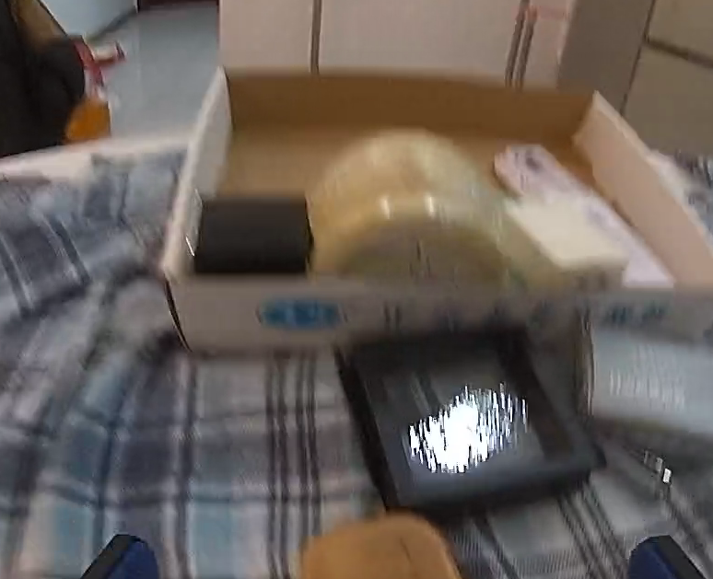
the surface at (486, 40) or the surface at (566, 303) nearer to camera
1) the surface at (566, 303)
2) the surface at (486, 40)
1
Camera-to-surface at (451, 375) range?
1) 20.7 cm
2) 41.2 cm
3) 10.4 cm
1
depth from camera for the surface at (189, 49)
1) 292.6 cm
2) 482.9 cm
1
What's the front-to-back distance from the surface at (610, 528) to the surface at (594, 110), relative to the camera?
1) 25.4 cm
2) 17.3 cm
2
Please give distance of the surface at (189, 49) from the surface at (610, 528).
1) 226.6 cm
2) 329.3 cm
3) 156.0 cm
2
